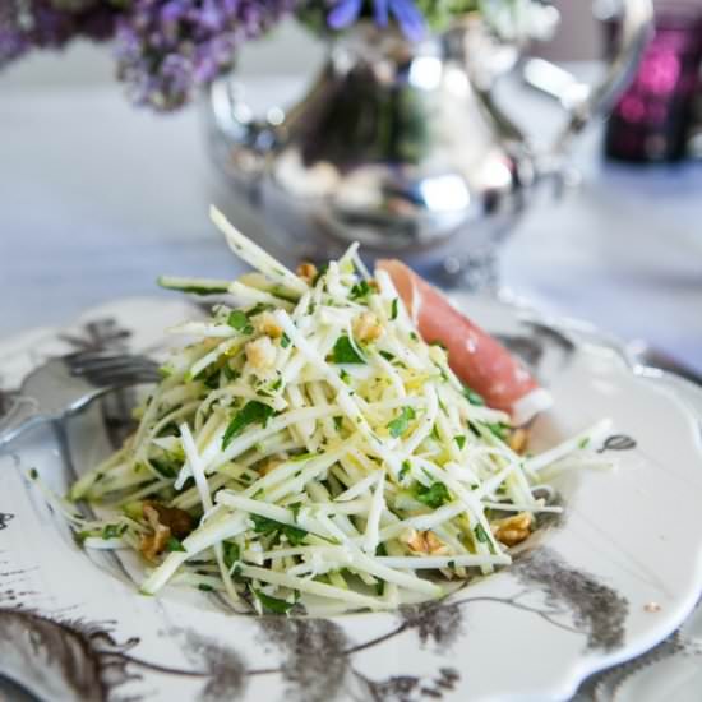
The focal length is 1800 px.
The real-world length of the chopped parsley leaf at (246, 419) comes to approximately 16 mm.
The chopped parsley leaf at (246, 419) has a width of 8 mm.
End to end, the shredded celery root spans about 145 mm.
